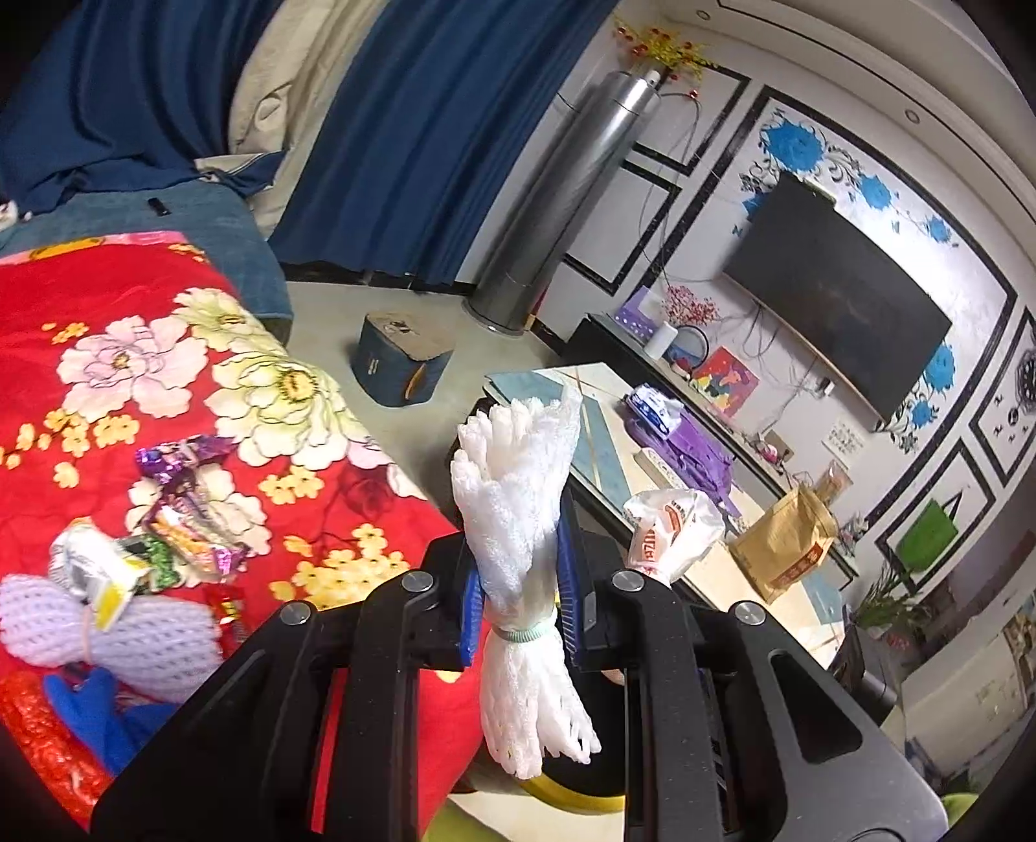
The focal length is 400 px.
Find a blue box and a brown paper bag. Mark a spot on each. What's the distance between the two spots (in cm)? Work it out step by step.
Blue box: at (402, 363), depth ≈ 122.9 cm
Brown paper bag: at (790, 545), depth ≈ 69.4 cm
Offset in the image plane ≈ 106.9 cm
Depth offset = 122.9 - 69.4 = 53.5 cm
Distance = √(offset in the image plane² + depth offset²) = √(106.9² + 53.5²) = 119.5 cm
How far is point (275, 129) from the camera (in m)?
0.939
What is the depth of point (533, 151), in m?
1.977
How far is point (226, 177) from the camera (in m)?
0.884
